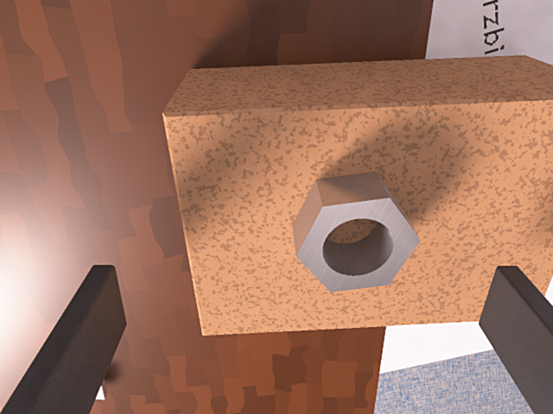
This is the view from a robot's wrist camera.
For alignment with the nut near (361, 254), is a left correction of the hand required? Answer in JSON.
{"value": false}
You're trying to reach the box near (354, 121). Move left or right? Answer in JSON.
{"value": "right"}
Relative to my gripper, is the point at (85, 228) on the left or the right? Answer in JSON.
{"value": "left"}
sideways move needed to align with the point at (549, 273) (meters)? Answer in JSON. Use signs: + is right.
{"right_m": 0.073}
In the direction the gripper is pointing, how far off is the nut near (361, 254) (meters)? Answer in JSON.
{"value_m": 0.006}
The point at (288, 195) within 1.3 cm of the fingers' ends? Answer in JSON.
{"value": false}
